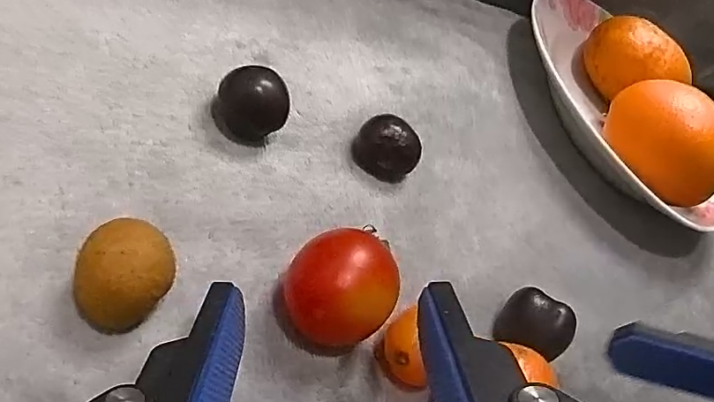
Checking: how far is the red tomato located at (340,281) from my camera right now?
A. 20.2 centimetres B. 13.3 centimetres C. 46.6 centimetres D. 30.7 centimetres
B
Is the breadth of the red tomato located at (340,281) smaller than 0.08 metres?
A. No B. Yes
B
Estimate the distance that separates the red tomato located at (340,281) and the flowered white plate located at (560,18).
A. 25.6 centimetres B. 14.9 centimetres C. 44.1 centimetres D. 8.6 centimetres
A
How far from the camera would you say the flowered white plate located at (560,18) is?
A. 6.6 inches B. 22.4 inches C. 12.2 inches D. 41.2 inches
C
